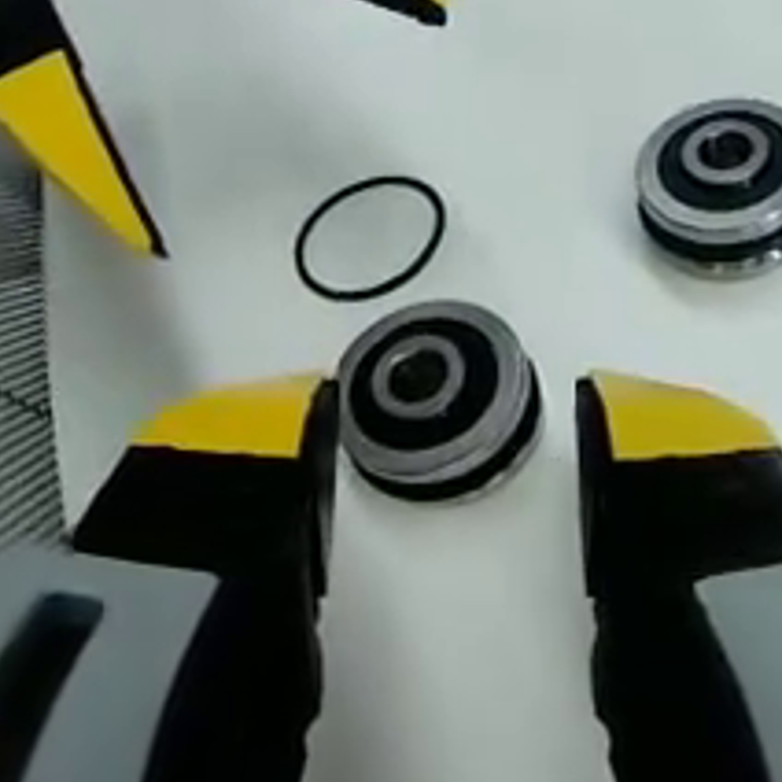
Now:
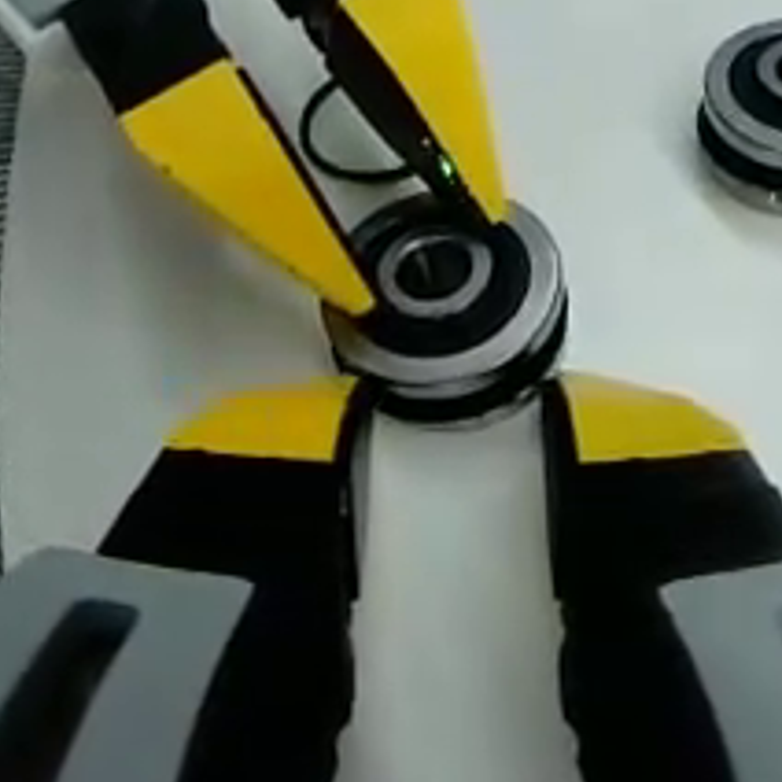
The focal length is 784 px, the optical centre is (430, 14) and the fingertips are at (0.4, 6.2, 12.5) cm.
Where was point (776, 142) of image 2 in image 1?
[707, 222]
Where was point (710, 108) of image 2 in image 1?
[645, 197]
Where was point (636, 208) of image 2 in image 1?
[590, 292]
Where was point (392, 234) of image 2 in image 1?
[382, 346]
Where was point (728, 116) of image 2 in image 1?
[660, 205]
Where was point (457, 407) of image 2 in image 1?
[450, 487]
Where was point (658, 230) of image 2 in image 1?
[613, 310]
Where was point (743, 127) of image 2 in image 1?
[675, 214]
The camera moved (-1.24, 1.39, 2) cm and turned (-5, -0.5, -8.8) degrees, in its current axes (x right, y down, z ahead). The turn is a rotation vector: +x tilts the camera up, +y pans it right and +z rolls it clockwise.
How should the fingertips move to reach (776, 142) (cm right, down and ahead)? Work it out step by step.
Same point in image 1: (707, 222)
Lens distortion: too large to triangulate
Depth by eye: about 13.5 cm
Right of the camera: about 6.5 cm
Down from the camera: about 2.4 cm
Offset = (right, down, depth) - fingertips = (6.5, 2.4, 13.5) - (0.4, 6.2, 12.5) = (6.1, -3.8, 1.0) cm
Between the fingers? no
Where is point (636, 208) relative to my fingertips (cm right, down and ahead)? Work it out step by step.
Same point in image 1: (590, 292)
Lens distortion: noticeable, but triangulation still works here
Corrected for the turn = (590, 292) rotated by (5, 0.5, 8.8) degrees = (554, 239)
Shift in x = 554 - 636 = -82 px
Pixels from centre = 554 - 430 = 124 px
Depth = (focal length * move right - pixels from centre * move ahead) / shift = (784 * (-1.24) - 124 * 2) / (-82) = (-972.16 - 248) / (-82) = -1220.16 / (-82) = 14.9 cm
Right of the camera: about 4.1 cm
Down from the camera: about 3.9 cm
Offset = (right, down, depth) - fingertips = (4.1, 3.9, 14.9) - (0.4, 6.2, 12.5) = (3.7, -2.3, 2.4) cm
Between the fingers? no
